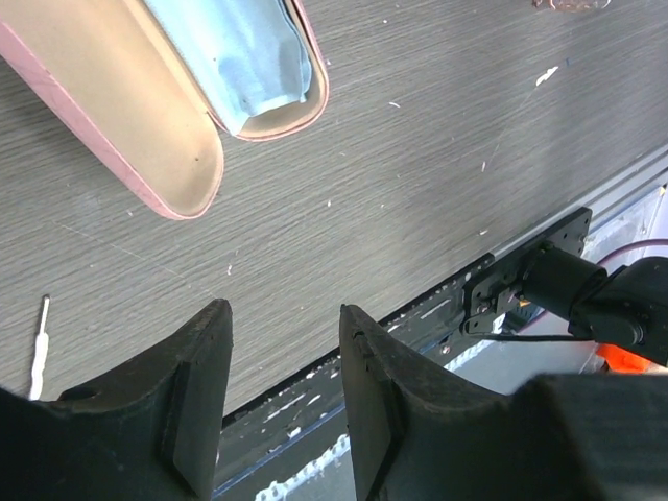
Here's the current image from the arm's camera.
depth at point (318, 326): 34.3 cm
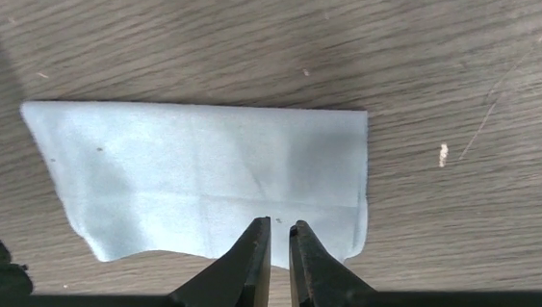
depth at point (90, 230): 18.5 cm
